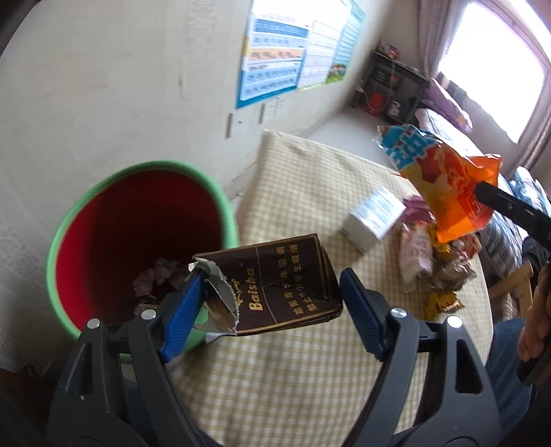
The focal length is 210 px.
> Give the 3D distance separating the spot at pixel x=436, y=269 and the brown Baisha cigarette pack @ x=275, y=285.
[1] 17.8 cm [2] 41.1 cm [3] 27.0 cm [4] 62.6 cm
3
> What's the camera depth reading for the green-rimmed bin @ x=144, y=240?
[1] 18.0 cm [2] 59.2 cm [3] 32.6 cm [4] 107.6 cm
3
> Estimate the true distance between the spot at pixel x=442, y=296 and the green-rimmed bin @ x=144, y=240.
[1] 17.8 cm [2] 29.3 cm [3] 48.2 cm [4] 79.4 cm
3
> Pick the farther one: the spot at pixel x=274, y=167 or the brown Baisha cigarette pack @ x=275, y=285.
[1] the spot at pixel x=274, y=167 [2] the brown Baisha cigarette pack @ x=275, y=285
1
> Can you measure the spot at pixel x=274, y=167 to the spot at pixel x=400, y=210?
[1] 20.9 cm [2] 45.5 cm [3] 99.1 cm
1
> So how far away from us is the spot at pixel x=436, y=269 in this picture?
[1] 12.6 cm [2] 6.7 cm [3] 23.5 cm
3
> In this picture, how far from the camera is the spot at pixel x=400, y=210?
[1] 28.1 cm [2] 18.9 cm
1
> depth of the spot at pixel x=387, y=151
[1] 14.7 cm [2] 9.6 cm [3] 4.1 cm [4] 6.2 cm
1
